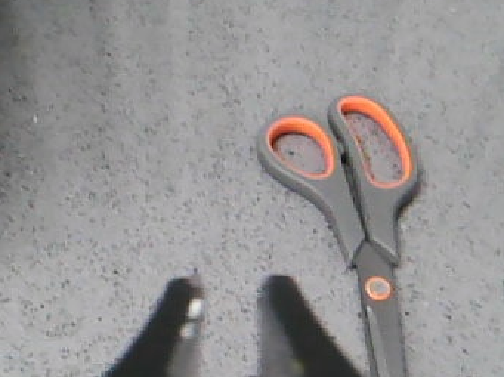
Query: What's the depth of the scissors at pixel (x=359, y=204) in this frame?
Result: Maybe 0.344 metres.
Query: How far is the scissors at pixel (x=359, y=204) laterally from where the fingertips are?
Result: 0.060 metres right.
